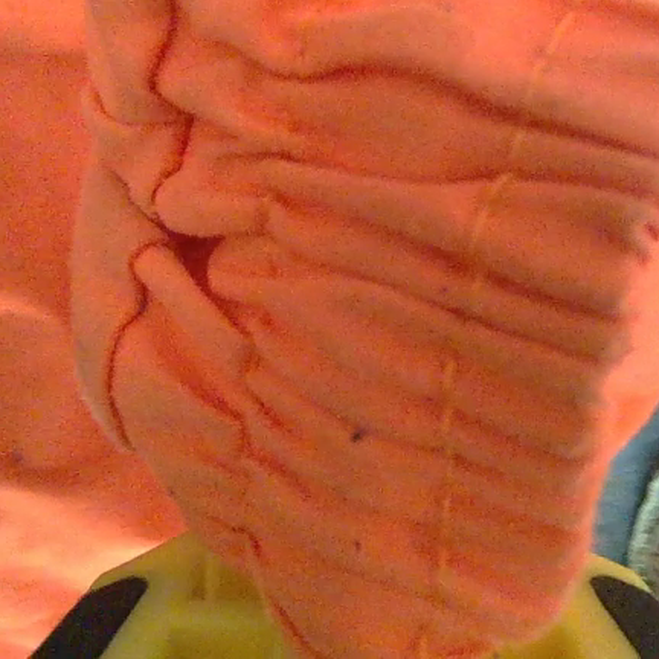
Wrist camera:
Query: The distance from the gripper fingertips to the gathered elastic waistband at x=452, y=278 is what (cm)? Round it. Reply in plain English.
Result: Measured from the fingertips, the gathered elastic waistband at x=452, y=278 is 5 centimeters away.
